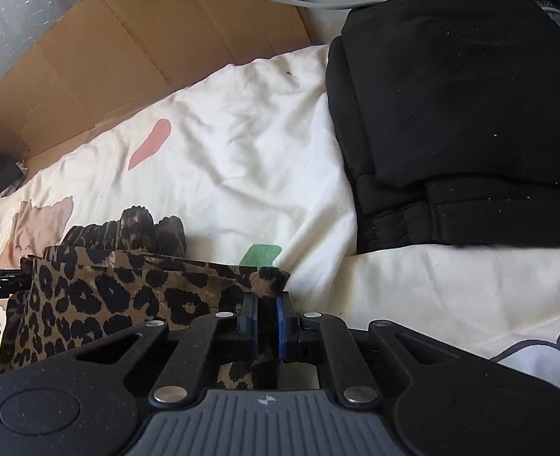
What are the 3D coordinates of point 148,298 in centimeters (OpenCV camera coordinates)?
(-6.5, 3.5, 14.9)

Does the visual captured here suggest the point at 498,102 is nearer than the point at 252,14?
Yes

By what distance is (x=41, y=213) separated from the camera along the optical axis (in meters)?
0.39

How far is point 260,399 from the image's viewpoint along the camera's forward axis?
2.26 inches

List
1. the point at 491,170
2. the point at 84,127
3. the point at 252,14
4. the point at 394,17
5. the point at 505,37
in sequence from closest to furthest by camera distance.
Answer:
the point at 491,170 → the point at 505,37 → the point at 394,17 → the point at 252,14 → the point at 84,127

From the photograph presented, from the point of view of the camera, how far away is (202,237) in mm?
235

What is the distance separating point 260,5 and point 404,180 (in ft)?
0.96

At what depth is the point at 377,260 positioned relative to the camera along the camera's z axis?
180 millimetres

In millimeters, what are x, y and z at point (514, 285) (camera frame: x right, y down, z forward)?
(125, 31, 137)

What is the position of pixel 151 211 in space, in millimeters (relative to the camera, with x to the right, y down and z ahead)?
(-118, -15, 281)

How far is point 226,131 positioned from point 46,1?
1.593ft

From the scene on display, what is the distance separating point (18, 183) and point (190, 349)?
2.607 ft

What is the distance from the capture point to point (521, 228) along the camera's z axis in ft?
0.45

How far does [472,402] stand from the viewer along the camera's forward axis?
51 millimetres

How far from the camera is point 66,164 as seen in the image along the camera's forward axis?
0.44 meters

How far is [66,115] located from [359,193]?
2.013ft

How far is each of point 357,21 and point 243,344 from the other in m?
0.31

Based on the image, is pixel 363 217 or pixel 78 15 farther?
pixel 78 15

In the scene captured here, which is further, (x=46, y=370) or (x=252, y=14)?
(x=252, y=14)

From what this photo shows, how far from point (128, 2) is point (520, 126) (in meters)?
0.45

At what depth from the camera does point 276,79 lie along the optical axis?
30.7cm

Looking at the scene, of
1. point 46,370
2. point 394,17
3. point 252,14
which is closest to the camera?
point 46,370

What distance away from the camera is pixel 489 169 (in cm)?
14.6
